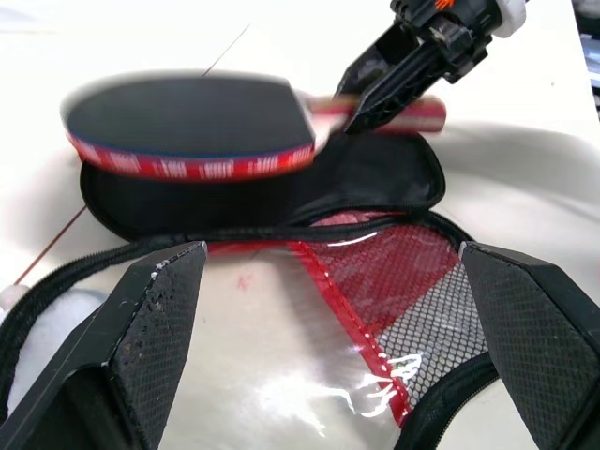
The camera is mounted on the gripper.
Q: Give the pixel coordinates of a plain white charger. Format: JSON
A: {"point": null}
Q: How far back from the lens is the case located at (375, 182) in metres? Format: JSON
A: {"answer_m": 0.279}
